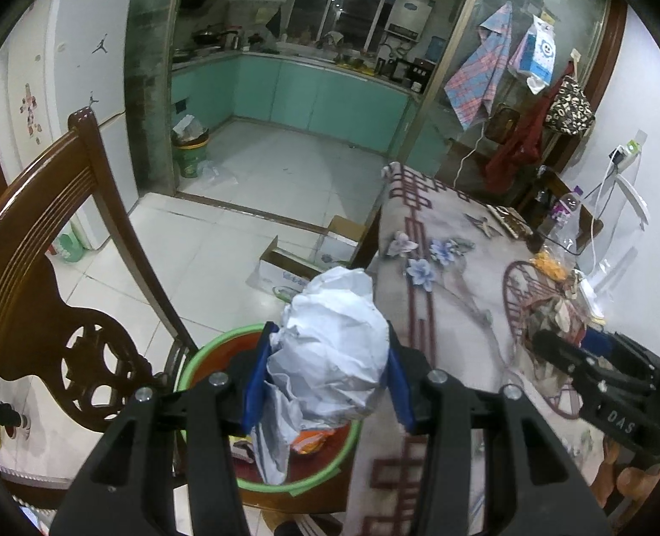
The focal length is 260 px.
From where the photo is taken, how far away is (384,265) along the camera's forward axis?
0.436 meters

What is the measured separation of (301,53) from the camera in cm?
205.7

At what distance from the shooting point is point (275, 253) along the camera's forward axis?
1.095 m

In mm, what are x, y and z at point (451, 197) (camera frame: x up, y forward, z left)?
(188, 636, -329)

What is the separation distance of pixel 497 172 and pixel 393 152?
4.672 ft

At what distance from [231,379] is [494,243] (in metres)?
0.664

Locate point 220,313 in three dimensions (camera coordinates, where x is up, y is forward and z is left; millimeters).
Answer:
(-197, 1049, 468)

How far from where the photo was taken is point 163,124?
106.6cm

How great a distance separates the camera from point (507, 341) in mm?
368

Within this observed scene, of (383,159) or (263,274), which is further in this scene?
(383,159)

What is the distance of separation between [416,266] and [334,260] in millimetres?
873

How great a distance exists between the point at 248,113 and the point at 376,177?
4.852 ft

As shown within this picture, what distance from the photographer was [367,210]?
1.788 meters

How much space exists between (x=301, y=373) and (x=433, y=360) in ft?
0.924

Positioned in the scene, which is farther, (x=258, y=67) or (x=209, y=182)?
(x=258, y=67)

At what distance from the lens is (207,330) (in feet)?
3.233

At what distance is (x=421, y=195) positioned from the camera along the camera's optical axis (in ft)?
1.931

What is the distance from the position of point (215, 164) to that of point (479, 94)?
174.6 cm

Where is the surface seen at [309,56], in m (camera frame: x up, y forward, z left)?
(2.197, 2.061, 0.217)

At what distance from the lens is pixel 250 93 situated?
2093 millimetres

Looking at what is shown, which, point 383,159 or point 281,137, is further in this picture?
point 383,159

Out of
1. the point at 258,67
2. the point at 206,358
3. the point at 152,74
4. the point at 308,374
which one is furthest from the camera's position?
the point at 258,67

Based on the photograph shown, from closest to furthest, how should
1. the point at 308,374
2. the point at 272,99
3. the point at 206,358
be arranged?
the point at 308,374 < the point at 206,358 < the point at 272,99
